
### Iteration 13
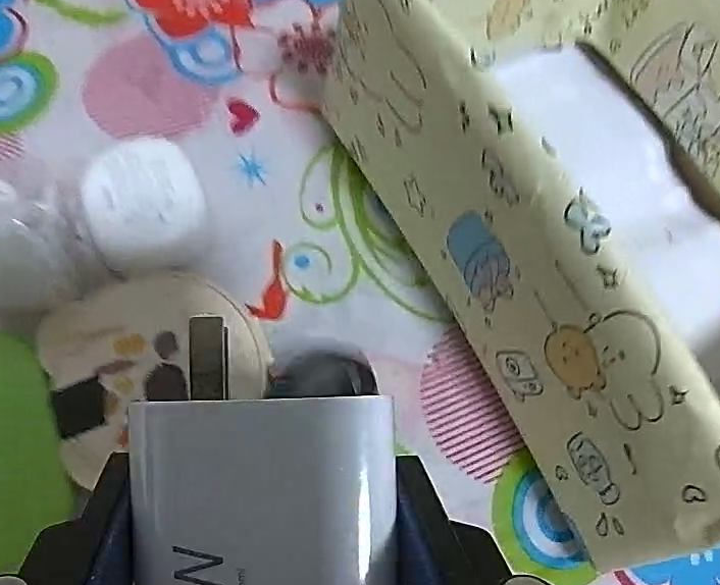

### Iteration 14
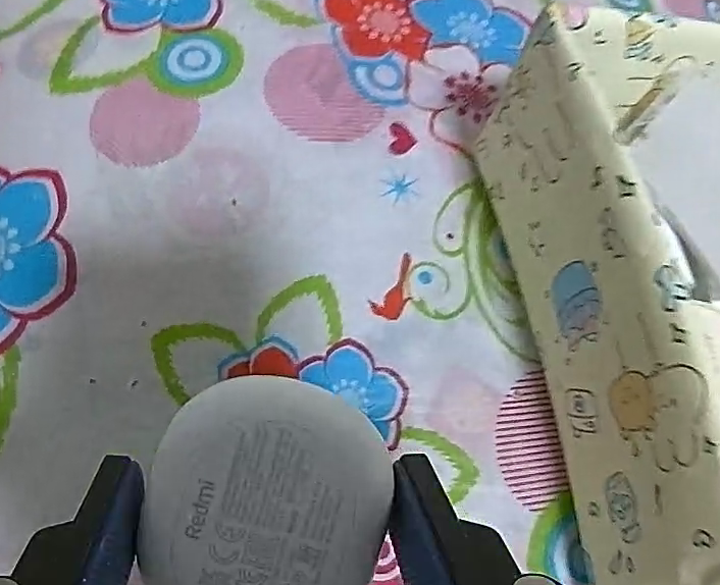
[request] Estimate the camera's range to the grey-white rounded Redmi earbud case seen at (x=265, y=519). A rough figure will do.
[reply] ~101 mm
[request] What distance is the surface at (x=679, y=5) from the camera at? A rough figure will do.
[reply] ~376 mm
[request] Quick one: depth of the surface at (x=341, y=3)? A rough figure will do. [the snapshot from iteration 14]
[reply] ~324 mm
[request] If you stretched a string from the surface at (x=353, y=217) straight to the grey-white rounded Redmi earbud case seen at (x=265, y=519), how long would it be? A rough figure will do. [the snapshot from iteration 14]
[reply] ~183 mm
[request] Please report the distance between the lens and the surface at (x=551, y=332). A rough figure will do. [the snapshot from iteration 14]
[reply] ~230 mm
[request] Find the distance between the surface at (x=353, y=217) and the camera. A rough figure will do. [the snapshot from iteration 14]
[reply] ~269 mm
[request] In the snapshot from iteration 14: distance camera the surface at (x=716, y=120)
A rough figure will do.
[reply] ~214 mm
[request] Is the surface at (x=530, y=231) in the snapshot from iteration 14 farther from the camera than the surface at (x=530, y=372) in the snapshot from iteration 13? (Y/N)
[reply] Y
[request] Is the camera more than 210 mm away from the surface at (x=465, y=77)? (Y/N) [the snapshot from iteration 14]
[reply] Y
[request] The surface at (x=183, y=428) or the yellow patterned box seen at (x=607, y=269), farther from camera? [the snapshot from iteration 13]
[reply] the yellow patterned box seen at (x=607, y=269)
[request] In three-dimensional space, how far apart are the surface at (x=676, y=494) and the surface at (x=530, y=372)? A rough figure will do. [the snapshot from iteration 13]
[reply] ~60 mm
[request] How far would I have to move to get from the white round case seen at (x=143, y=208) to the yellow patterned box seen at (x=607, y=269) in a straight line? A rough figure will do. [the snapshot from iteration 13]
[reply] ~153 mm
